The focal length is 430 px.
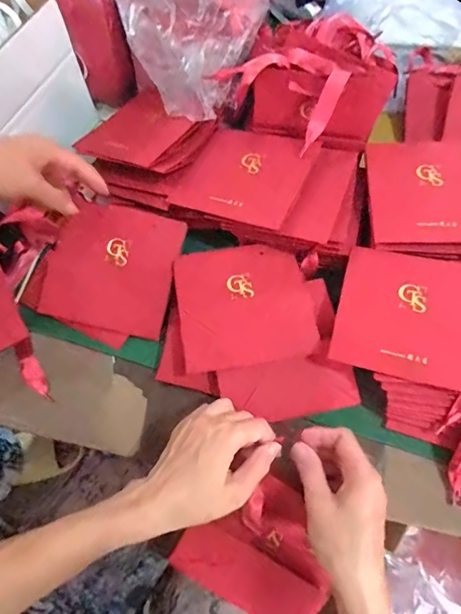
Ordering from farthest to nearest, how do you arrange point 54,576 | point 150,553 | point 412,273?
point 150,553
point 412,273
point 54,576

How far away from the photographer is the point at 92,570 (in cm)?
47.2

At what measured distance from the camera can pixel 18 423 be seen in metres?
0.468

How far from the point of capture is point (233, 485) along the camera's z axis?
1.176ft

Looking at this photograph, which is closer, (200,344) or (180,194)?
(200,344)

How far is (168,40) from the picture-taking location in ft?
1.530

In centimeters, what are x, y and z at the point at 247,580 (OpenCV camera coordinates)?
(1.6, 26.5, 43.2)

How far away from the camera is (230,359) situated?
443mm

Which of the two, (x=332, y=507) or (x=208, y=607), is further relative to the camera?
(x=208, y=607)

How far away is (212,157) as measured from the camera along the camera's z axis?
51.3cm

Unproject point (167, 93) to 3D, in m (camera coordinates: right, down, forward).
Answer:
(-0.077, -0.261, 0.510)

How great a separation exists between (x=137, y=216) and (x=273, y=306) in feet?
0.603

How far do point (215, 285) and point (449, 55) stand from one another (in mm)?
534

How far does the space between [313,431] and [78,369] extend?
268mm

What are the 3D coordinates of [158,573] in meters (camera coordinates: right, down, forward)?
(-0.082, 0.301, 0.504)

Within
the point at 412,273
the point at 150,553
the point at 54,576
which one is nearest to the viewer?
the point at 54,576

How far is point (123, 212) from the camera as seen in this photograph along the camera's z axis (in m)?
0.479

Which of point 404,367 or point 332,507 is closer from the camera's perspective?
point 332,507

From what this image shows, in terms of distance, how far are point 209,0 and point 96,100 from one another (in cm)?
23.7

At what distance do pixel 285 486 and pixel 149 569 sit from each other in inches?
8.72

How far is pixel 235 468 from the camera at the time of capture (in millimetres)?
372

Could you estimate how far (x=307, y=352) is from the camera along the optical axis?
0.449 metres

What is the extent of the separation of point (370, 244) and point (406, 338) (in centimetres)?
11.0
